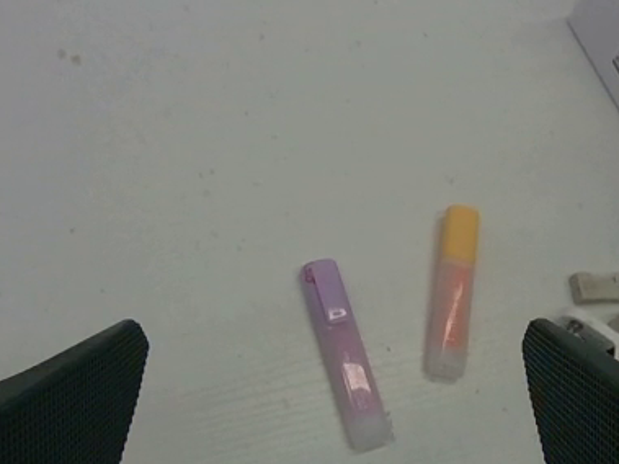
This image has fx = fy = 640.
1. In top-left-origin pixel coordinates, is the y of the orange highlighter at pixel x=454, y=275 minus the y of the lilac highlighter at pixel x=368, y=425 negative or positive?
negative
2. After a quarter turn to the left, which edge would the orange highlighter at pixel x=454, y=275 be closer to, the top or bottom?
top
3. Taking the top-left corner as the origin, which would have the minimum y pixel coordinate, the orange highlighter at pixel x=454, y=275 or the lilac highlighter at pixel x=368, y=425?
the orange highlighter
